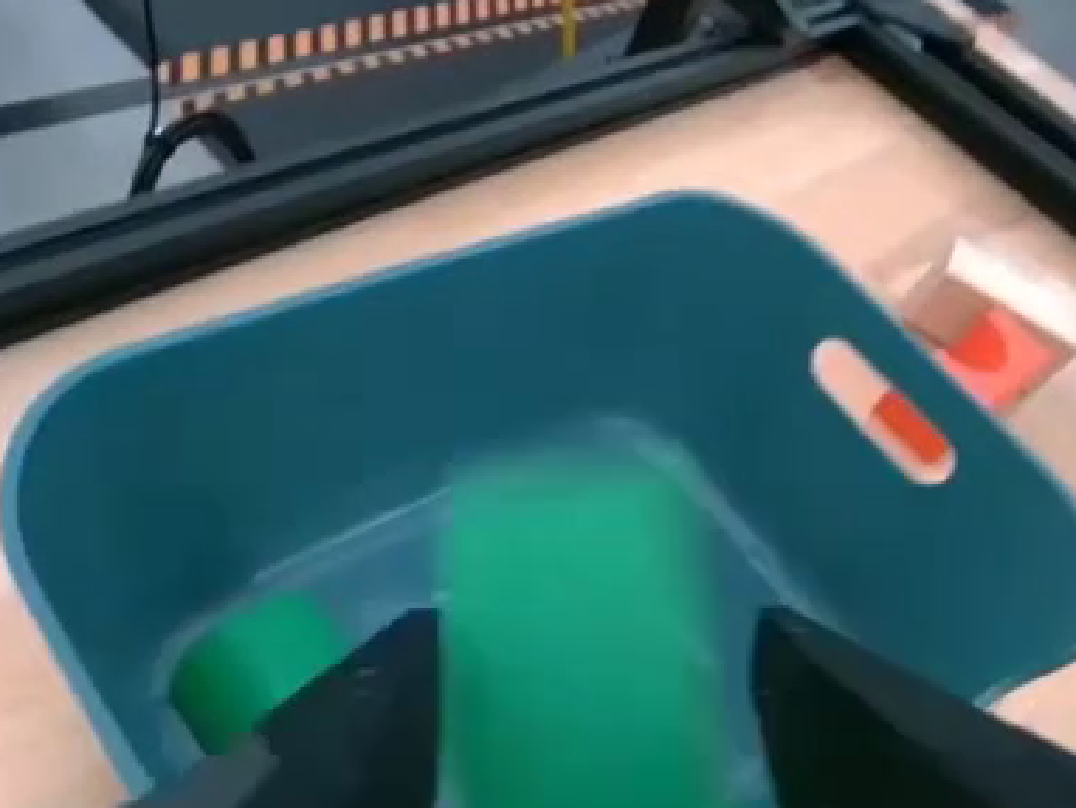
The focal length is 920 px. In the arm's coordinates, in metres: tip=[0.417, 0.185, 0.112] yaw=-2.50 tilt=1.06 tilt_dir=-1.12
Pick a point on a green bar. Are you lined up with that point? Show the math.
Green bar: pixel (567, 691)
Where the gripper would land if lowered vertically: (590, 663)
Error right in the picture ≈ -0.004 m
Error up in the picture ≈ -0.005 m
Picture right, in the arm's axes = (cos(yaw), sin(yaw)) = (cos(-2.50), sin(-2.50)) = (-0.801, -0.598)
Picture up, in the arm's axes = (-sin(yaw), cos(yaw)) = (0.598, -0.801)
Move = error right · picture right + error up · picture up = -0.004 · (-0.801, -0.598) + (-0.005) · (0.598, -0.801) = (0.000, 0.006) m
Target = tip + move = (0.417, 0.185) + (0.000, 0.006) = (0.417, 0.191) m
Length of the move = √(0.000² + 0.006²) = 0.006 m
Lined up (within 0.02 m)? 0.006 < 0.02, so yes
